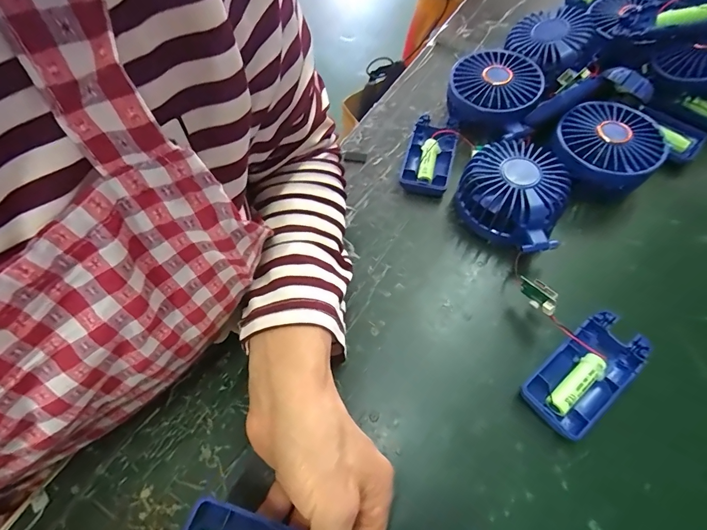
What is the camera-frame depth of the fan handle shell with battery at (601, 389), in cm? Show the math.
Edge pixels: (639, 334), (554, 429)
Actual span across the view ~ 9.0 cm
Apparent span = sqrt((639 - 554)**2 + (429 - 334)**2) = 127 px
Focal length ~ 390 px
Depth = focal length * actual span / apparent span = 390 * 9.0 / 127 = 27.6 cm
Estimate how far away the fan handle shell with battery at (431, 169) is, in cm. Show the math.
Edge pixels: (428, 115), (409, 192)
Actual span across the view ~ 7.8 cm
Apparent span = sqrt((428 - 409)**2 + (192 - 115)**2) = 79 px
Depth = focal length * actual span / apparent span = 390 * 7.8 / 79 = 38.5 cm
